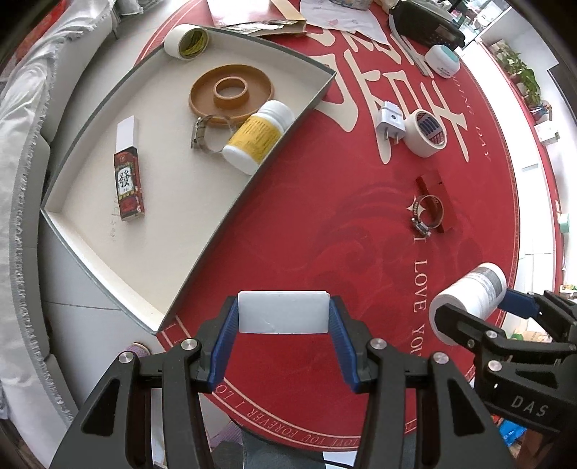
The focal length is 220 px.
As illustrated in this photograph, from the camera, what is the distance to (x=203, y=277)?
0.181 metres

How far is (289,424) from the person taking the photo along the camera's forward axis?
0.183m

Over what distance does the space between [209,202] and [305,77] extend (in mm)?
170

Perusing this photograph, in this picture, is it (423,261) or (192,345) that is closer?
(192,345)

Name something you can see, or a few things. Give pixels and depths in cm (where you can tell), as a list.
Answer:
- yellow-labelled bottle [258, 136]: 15.3 cm
- red worktop [325, 224]: 19.3 cm
- brown ring [231, 92]
- flat white block [284, 311]: 11.3 cm
- small red box [128, 182]: 15.8 cm
- curved tray [252, 179]: 15.6 cm

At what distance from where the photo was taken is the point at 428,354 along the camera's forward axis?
0.659 ft

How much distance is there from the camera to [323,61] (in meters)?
0.203

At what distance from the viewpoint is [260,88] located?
0.182 metres

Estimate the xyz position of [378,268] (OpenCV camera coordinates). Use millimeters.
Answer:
(91, 21, 197)

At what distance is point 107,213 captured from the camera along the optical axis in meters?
0.169

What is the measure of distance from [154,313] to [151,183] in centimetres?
11.9

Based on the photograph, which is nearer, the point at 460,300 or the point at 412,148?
the point at 460,300

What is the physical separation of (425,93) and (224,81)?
279 millimetres

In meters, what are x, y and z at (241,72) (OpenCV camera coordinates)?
(-0.044, -0.183, 0.178)

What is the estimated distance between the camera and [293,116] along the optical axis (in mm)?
163

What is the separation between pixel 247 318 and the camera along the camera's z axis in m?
0.114

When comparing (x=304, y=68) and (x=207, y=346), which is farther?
(x=304, y=68)

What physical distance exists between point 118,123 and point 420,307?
0.384 metres
